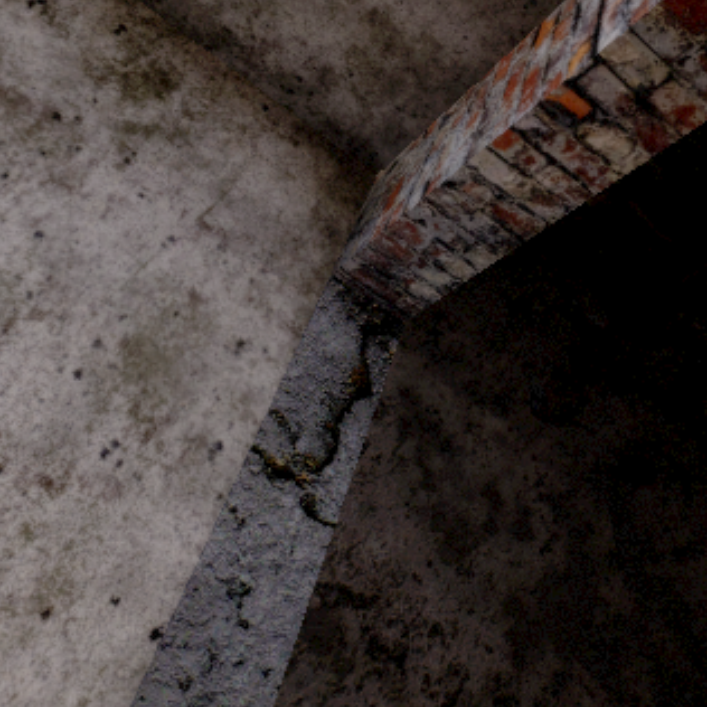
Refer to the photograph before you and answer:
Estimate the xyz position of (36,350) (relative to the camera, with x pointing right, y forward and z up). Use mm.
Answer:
(-716, 1873, 34)

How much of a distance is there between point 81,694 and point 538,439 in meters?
1.52

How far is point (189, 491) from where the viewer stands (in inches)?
76.6

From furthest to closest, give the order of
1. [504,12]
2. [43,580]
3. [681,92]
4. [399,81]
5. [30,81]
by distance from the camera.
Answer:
[399,81], [30,81], [504,12], [43,580], [681,92]

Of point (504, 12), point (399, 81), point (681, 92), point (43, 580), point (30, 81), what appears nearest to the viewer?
point (681, 92)

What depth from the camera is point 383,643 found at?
2.06m

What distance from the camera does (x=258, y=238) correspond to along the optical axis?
228cm

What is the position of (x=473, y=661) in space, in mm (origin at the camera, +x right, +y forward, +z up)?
(358, 2172, -837)

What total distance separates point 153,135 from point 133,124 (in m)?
0.06

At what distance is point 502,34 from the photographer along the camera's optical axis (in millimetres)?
1996

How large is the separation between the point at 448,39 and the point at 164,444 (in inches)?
54.6

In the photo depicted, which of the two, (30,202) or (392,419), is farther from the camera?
(392,419)

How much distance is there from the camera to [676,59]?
1.37 meters

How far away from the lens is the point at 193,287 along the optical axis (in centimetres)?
212

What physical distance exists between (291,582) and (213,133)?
1347 mm

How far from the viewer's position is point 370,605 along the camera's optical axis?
2.07 metres

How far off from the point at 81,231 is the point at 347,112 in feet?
3.11

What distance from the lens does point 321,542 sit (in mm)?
2060

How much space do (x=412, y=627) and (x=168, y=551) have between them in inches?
27.2

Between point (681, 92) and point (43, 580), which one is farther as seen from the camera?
point (43, 580)

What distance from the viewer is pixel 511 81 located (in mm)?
1858

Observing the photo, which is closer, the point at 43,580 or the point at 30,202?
the point at 43,580

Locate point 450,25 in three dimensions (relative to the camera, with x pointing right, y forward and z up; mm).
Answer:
(290, 2032, 1000)
